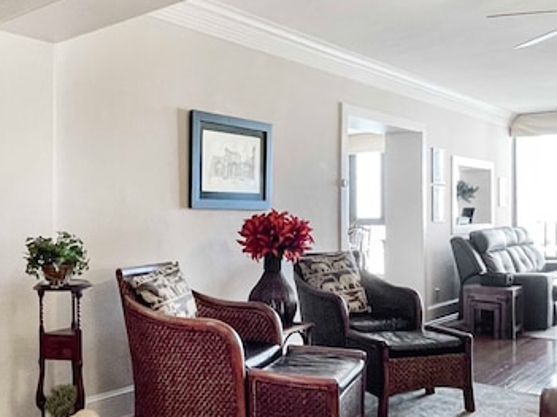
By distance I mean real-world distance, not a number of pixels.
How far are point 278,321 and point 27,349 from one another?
132cm

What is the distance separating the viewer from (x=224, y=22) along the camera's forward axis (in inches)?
163

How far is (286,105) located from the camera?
187 inches

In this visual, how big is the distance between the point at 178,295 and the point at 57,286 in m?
0.72

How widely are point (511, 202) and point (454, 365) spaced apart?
223 inches

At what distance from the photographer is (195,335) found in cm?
287

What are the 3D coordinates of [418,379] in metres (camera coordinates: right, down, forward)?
(0.81, 1.00, 3.63)

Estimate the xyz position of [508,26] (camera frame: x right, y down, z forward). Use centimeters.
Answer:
(155, -123, 457)

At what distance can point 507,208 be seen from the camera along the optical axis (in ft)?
28.6

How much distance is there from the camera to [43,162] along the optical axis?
3.05 m

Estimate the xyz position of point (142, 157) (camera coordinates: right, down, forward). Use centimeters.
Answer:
(-80, -29, 362)

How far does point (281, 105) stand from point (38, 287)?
8.29 feet

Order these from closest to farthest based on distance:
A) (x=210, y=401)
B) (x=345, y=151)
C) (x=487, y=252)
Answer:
(x=210, y=401) < (x=345, y=151) < (x=487, y=252)

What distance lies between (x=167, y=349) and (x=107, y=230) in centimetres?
83

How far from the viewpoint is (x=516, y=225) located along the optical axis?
29.2ft

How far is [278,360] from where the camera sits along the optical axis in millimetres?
3183

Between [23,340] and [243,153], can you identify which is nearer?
[23,340]

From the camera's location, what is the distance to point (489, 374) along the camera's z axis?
15.6ft

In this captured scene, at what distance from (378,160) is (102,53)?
6098mm

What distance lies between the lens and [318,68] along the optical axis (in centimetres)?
506

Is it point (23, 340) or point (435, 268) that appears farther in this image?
point (435, 268)

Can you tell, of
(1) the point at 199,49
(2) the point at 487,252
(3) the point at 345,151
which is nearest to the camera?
(1) the point at 199,49
